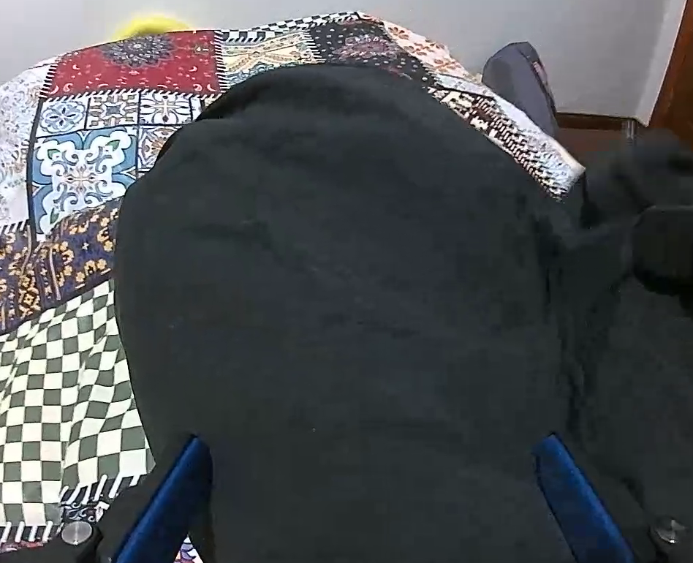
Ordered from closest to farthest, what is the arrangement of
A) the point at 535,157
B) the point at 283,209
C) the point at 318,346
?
the point at 318,346
the point at 283,209
the point at 535,157

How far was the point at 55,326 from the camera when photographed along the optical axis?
0.306 meters

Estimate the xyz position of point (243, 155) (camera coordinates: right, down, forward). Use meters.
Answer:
(-0.034, -0.041, 0.140)

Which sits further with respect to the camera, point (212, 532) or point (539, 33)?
point (539, 33)

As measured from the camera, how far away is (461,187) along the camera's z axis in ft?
0.453

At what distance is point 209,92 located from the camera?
544mm

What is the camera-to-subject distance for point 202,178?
0.447 ft

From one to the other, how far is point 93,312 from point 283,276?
26.8 cm

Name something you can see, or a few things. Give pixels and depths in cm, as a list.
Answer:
- dark bag (521, 74): 131.5 cm
- large black garment (345, 301): 11.5 cm
- patchwork bedspread (46, 396): 26.5 cm

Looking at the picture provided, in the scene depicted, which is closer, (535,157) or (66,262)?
(66,262)

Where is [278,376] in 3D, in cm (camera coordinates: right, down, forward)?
(-1.6, 2.2, 10.2)

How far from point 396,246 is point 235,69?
571 millimetres

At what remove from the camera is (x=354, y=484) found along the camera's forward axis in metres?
0.086

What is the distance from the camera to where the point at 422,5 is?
1268 millimetres

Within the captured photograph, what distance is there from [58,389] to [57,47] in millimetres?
1298

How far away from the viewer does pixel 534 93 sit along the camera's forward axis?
132.0 centimetres

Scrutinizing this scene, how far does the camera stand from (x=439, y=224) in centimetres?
13.3
